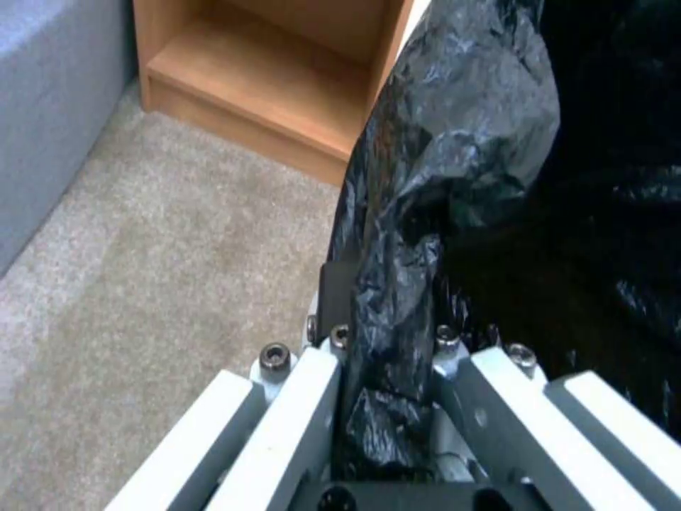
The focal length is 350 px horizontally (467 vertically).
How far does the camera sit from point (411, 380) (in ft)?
0.301

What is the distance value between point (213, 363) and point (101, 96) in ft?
1.179

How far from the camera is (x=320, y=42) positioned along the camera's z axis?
796mm

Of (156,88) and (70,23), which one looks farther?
(156,88)

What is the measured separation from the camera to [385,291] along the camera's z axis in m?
0.094

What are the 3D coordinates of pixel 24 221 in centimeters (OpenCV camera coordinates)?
(-37.5, -3.0, 40.8)

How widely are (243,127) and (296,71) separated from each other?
161 mm

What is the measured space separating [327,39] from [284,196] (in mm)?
351

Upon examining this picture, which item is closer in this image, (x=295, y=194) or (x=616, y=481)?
(x=616, y=481)

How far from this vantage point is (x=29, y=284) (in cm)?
40.0

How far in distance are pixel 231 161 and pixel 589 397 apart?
60.5 cm

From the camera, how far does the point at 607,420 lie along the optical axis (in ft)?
0.237

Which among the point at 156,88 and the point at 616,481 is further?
the point at 156,88

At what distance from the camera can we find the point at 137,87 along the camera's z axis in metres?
0.626

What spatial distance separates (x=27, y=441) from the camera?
32.6cm

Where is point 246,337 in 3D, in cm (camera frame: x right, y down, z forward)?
(-12.3, 8.0, 44.9)

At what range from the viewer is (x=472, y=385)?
0.087 meters
